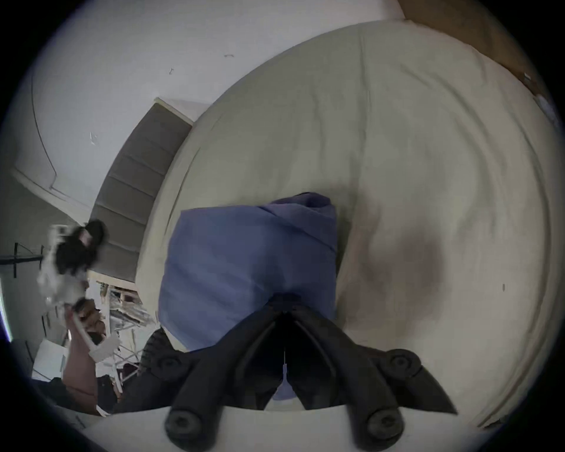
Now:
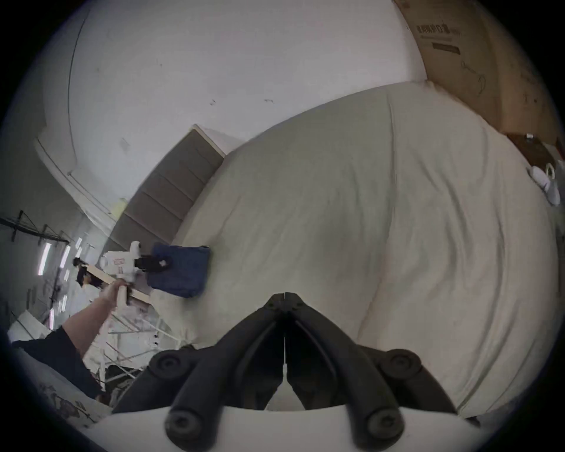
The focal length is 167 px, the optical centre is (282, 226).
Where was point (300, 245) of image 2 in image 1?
[239, 186]
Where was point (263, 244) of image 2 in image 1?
[206, 196]
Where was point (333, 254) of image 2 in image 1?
[276, 187]
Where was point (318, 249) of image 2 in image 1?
[259, 184]
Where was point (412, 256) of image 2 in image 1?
[405, 171]
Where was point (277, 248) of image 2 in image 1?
[218, 197]
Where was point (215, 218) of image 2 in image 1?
[176, 185]
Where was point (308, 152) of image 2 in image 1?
[264, 89]
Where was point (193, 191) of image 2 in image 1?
[163, 165]
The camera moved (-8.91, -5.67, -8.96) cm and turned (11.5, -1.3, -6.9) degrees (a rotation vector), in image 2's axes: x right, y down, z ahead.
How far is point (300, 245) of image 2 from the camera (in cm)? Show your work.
In image 1: (239, 186)
Lens distortion: small
Without the rotation = (239, 186) rotated by (-11.5, 1.3, 6.9) degrees = (247, 216)
Disparity in x = 247 - 300 = -53 px
Pixels from centre = 247 - 282 = -35 px
Depth = (focal length * move right - pixels from centre * move ahead) / disparity = (167 * (-8.91) - (-35) * (-8.96)) / (-53) = (-1487.97 - 313.6) / (-53) = -1801.57 / (-53) = 34.0 cm
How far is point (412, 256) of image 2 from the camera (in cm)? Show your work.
In image 1: (405, 171)
Lens distortion: too large to triangulate
Depth ≈ 20.2 cm
